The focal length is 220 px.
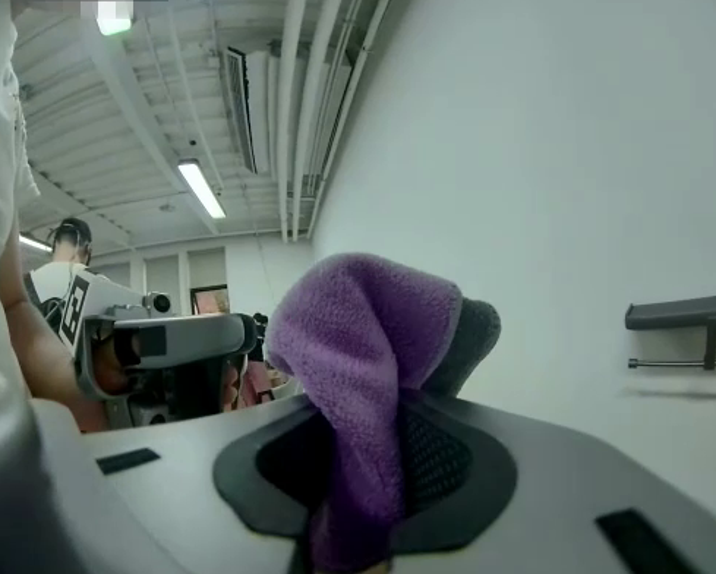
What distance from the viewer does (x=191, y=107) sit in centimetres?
103.8

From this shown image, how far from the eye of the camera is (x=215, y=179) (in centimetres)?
212.5

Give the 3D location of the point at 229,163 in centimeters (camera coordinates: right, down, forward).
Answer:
(-138.2, -131.1, 200.2)

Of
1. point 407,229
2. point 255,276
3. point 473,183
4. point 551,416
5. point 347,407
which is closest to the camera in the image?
point 347,407

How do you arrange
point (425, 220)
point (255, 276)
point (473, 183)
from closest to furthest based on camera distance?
point (473, 183) → point (425, 220) → point (255, 276)

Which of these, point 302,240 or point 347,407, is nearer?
point 347,407

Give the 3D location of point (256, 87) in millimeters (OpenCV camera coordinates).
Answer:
(-661, -1281, 1067)

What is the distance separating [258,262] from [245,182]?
131.5cm

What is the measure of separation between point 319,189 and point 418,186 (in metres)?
1.70

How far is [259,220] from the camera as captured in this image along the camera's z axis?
3.26 m

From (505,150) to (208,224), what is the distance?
134.61 inches

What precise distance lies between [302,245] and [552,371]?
355.4cm

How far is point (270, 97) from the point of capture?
1.16m

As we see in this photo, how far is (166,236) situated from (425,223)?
3.85m

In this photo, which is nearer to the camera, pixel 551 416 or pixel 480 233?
pixel 551 416

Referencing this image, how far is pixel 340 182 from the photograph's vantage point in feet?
5.77

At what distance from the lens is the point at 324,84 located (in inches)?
44.06

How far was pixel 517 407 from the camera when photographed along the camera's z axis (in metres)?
0.48

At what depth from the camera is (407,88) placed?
0.75 m

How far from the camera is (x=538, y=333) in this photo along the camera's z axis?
0.43m

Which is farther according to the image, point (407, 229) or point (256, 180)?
point (256, 180)

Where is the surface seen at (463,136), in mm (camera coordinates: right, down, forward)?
(322, -462, 563)

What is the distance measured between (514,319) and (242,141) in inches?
86.93
